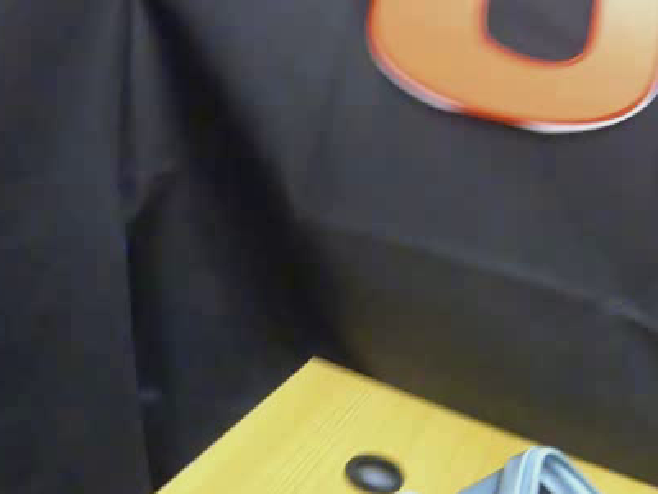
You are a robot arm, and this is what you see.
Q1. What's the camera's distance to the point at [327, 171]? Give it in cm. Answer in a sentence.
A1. I'd estimate 49.3 cm.

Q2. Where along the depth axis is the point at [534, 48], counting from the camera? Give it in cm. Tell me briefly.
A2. Roughly 40.0 cm from the viewpoint.

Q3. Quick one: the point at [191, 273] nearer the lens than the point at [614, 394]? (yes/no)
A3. no

